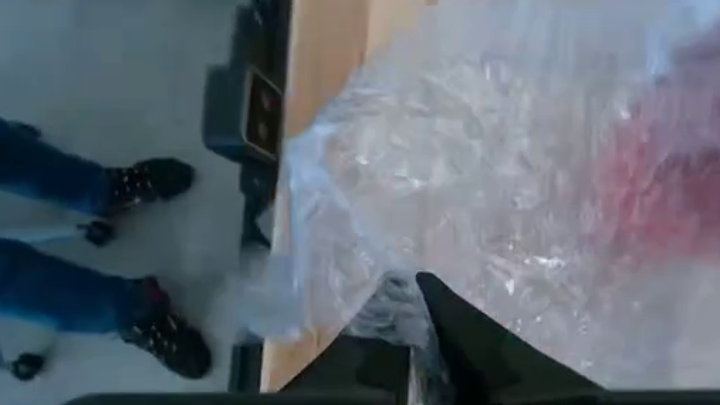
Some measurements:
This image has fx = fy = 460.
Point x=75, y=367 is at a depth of 112.3 cm.
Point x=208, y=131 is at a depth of 24.4 cm.
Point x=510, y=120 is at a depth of 26.8 cm.
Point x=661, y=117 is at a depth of 25.3 cm.
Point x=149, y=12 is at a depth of 120.0 cm.
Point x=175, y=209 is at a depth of 111.5 cm.
